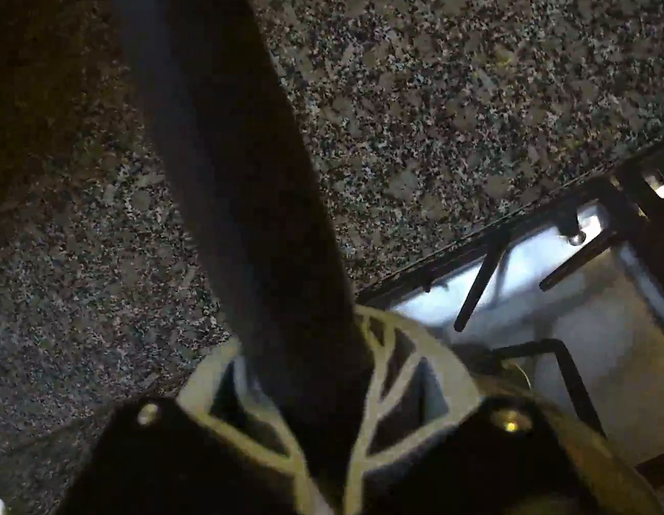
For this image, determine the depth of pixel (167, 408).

The camera is 8.4 centimeters from pixel (167, 408).

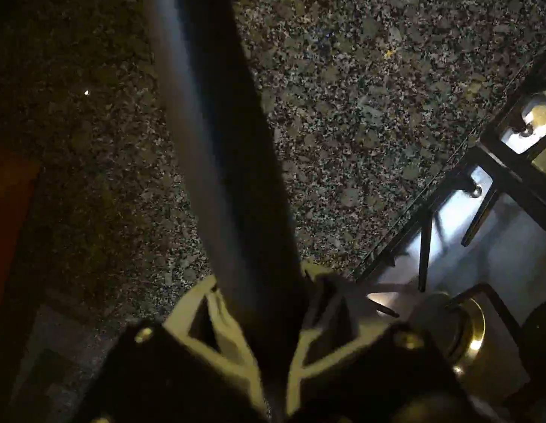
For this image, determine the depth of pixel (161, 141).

The camera is 45.1 centimeters from pixel (161, 141).

